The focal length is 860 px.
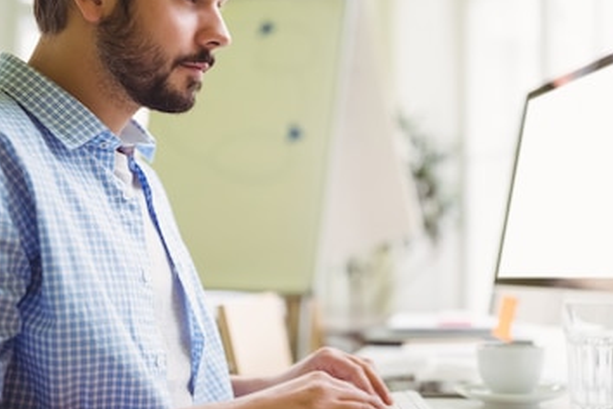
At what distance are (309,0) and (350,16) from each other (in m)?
0.16

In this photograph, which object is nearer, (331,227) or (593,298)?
(593,298)

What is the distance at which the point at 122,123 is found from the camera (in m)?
1.13

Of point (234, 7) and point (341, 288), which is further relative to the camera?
point (341, 288)

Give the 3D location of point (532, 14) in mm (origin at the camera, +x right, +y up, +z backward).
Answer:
(953, 800, -3548)

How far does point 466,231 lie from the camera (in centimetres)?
411

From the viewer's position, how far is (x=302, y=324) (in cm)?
233

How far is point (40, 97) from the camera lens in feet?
3.22

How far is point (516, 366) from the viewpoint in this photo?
1067 mm

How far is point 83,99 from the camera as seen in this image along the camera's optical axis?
3.55 feet

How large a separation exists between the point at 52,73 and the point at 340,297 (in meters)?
3.23

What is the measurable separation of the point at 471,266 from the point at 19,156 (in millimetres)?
3398

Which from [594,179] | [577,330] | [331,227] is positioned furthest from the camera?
[331,227]

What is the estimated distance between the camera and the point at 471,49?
4150 millimetres

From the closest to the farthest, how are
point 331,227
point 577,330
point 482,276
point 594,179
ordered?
point 577,330
point 594,179
point 331,227
point 482,276

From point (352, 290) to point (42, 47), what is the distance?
3.14 metres

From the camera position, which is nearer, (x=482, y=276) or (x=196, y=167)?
(x=196, y=167)

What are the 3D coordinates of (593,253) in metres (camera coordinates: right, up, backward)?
(0.39, -0.07, -1.15)

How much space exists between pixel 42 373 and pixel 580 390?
0.60m

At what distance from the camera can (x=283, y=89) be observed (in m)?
2.52

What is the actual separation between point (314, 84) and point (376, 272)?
1.89 meters

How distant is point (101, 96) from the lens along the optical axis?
3.54 feet

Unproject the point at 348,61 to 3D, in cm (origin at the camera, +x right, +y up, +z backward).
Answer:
(12, 42, -250)
